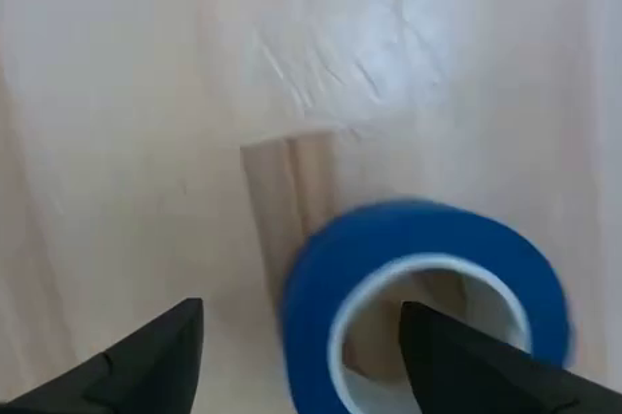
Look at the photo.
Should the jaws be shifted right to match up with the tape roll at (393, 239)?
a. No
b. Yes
b. Yes
